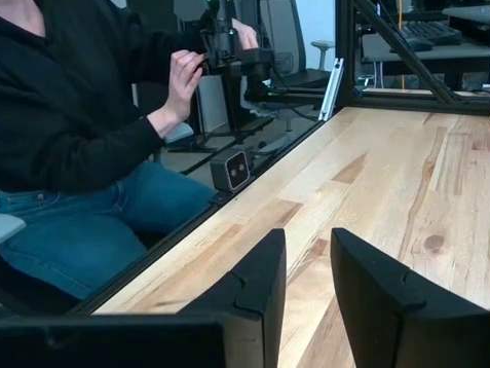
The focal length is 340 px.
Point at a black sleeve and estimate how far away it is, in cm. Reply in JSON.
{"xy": [3, 125], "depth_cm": 47.3}
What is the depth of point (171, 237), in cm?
38.4
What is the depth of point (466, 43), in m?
1.113
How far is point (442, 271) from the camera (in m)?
0.307
